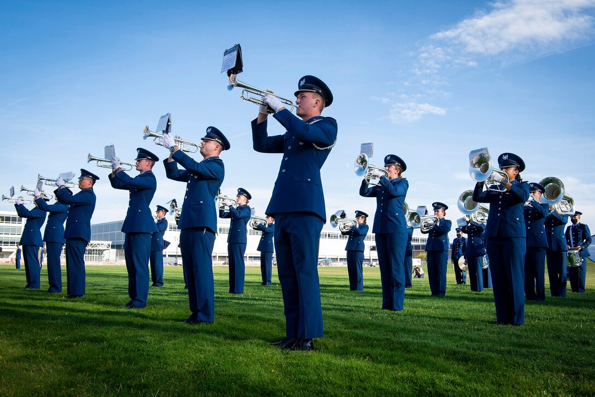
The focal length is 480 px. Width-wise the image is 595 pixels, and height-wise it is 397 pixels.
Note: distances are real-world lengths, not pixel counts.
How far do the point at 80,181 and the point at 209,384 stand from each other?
8188mm

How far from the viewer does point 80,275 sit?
9.91 metres

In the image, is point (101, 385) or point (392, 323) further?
point (392, 323)

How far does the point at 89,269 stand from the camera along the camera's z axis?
35156 mm

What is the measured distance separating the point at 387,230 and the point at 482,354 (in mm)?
4715

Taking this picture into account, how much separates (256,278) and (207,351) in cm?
1871

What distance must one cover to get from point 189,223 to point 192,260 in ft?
1.76

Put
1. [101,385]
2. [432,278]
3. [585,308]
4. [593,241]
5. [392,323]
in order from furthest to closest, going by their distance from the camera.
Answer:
[593,241] → [432,278] → [585,308] → [392,323] → [101,385]

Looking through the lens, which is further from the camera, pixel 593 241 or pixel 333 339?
pixel 593 241

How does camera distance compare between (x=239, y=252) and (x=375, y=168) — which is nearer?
(x=375, y=168)

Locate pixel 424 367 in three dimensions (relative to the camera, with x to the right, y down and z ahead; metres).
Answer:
(1.06, 1.41, 4.03)

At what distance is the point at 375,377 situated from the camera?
12.0ft

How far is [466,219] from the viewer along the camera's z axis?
13.9 meters

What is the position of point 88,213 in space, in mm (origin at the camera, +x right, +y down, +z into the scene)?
(-4483, 329, 10359)

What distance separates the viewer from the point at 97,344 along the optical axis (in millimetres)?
4816

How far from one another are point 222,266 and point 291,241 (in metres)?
57.2

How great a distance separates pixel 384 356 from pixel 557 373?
1.40m

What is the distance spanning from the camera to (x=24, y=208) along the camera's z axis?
13.5 meters

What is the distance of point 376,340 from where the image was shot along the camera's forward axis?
202 inches

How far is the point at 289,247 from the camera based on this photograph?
503 cm

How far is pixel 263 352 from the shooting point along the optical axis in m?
4.43

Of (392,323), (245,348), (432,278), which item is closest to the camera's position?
(245,348)

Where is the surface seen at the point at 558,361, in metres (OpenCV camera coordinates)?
(2.37, 1.48, 4.38)
